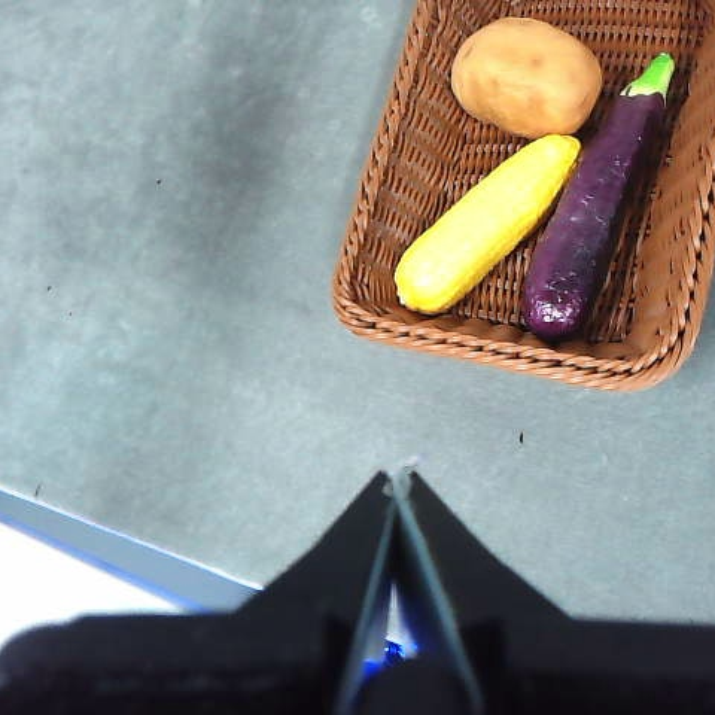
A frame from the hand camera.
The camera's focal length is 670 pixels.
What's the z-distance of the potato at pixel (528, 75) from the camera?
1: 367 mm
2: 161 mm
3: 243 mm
1
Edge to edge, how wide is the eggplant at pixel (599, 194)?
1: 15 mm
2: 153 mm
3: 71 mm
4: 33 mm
4
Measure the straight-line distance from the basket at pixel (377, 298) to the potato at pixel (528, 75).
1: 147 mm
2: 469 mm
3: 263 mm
1
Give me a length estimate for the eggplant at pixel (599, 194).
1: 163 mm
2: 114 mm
1
